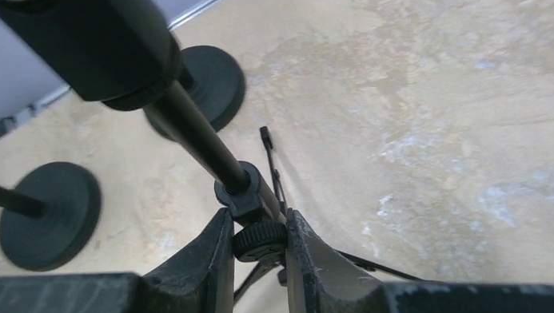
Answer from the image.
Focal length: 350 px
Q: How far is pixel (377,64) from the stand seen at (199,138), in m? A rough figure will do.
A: 0.28 m
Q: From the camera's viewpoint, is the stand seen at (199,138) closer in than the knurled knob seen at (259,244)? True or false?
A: true
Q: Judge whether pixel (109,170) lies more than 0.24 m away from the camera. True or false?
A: true
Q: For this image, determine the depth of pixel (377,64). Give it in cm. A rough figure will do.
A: 33 cm
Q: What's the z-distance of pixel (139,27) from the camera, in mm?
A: 60 mm
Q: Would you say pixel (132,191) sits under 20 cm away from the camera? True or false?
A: false
